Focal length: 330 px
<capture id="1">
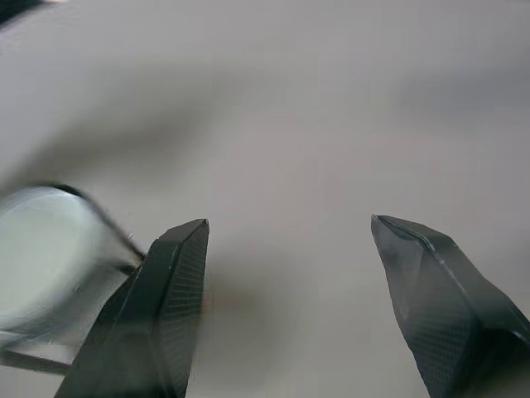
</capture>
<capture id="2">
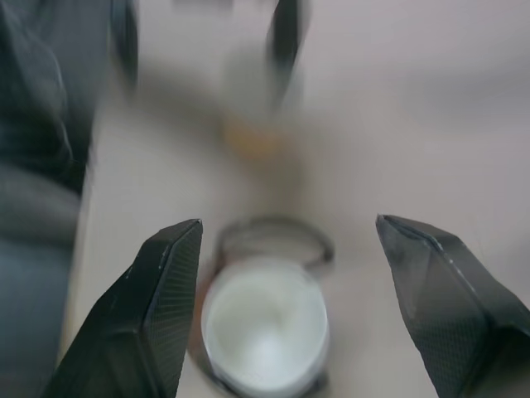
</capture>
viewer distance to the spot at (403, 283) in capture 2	8.4 centimetres
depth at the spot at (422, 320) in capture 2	7.6 centimetres
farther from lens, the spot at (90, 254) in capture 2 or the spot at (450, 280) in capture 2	the spot at (90, 254) in capture 2
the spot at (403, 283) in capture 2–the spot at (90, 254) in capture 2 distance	26.9 centimetres
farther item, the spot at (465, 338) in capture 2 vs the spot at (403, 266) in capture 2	the spot at (403, 266) in capture 2
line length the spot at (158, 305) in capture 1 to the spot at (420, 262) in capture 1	5.7 centimetres
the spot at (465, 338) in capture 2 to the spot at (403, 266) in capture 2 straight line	2.4 centimetres
